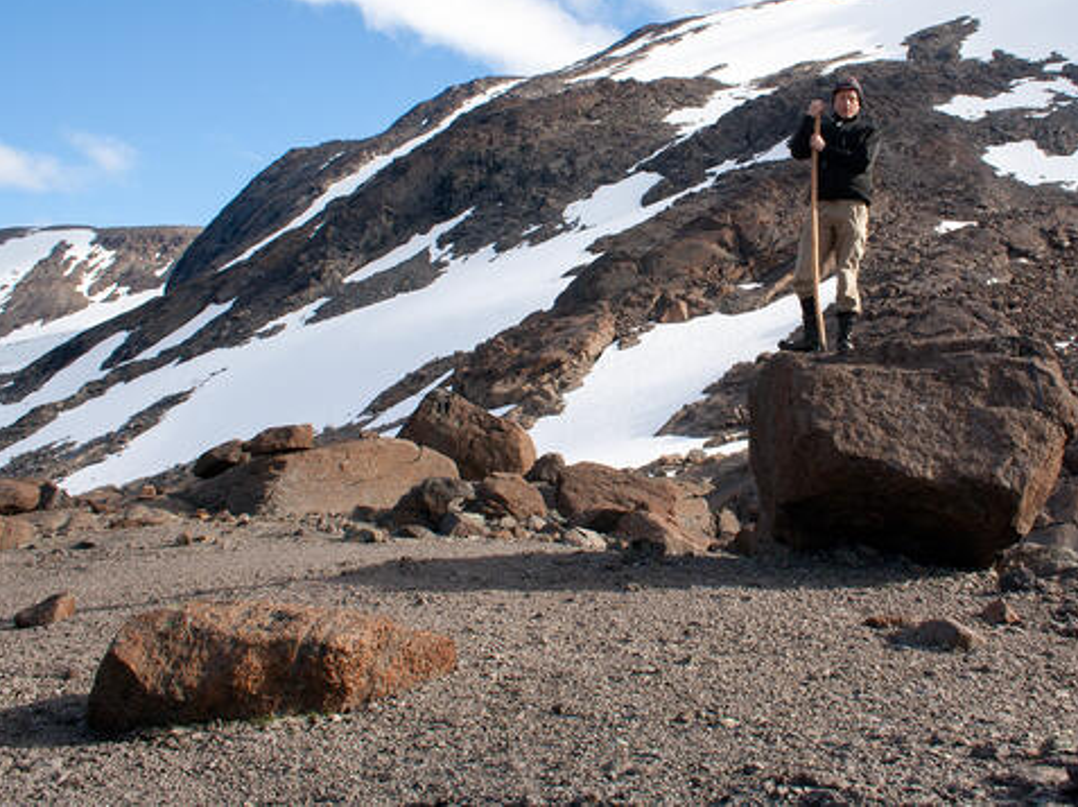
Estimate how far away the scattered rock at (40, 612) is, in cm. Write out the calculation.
Endpoints: (13, 626), (76, 598)
Real size ≈ 42.4 cm
Size in pixels = √((76 - 13)² + (626 - 598)²) = 69 px
Focal length ≈ 1050 px
Depth = focal length × real size / size in pixels = 1050 × 42.4 / 69 = 645.2 cm
